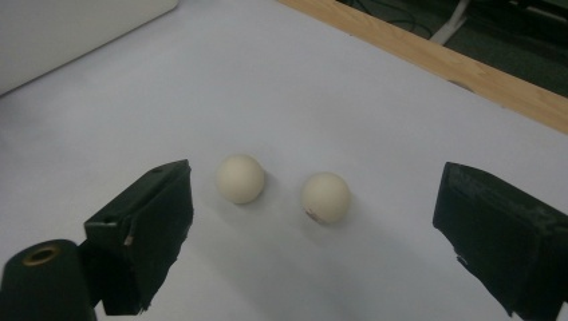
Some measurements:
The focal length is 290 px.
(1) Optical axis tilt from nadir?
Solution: around 34°
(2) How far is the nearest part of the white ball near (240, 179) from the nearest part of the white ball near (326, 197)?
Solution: around 31 millimetres
